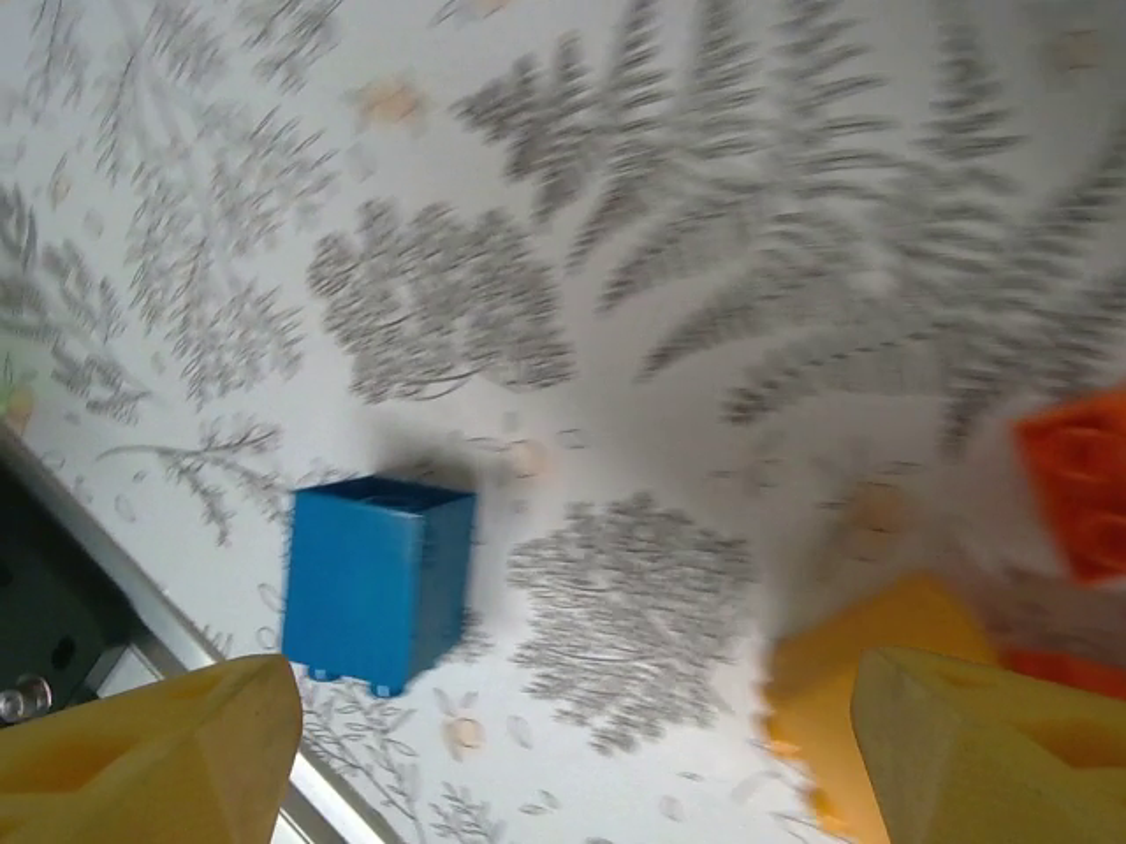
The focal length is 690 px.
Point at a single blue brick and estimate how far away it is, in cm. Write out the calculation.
Position in the image: (375, 581)
Edges: (366, 683), (387, 479)
Size in the image = sqrt((387 - 366)**2 + (683 - 479)**2) = 205 px
Actual size ~ 4.7 cm
Depth = focal length * actual size / size in the image = 690 * 4.7 / 205 = 15.8 cm
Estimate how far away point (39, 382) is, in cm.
20.8
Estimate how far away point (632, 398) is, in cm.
16.1
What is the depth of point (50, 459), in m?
0.21
